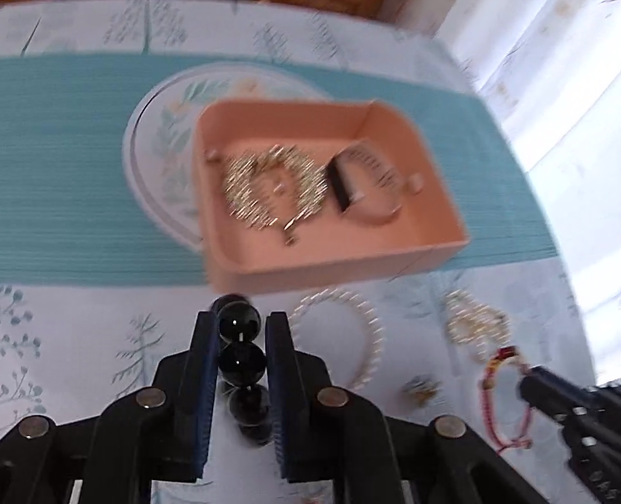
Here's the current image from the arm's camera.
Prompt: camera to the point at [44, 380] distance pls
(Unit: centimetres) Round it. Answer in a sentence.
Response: The range from the camera to the point at [44, 380] is 19 centimetres.

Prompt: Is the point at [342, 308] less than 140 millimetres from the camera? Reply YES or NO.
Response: NO

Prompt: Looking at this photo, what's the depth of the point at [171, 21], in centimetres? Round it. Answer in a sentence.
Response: Measured from the camera, the point at [171, 21] is 36 centimetres away.

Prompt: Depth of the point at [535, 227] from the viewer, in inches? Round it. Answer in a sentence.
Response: The depth of the point at [535, 227] is 16 inches.

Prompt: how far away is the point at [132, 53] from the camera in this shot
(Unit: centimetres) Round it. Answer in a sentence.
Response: The estimated depth of the point at [132, 53] from the camera is 32 centimetres.

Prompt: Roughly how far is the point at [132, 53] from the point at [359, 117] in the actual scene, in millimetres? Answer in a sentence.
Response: Going straight from the point at [132, 53] to the point at [359, 117] covers 235 millimetres.

